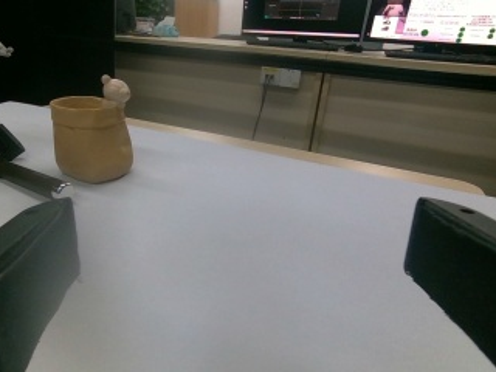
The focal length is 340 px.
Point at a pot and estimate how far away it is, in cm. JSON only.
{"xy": [92, 140], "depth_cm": 33.7}
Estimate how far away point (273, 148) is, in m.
0.548
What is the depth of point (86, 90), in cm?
134.1
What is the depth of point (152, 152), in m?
0.445
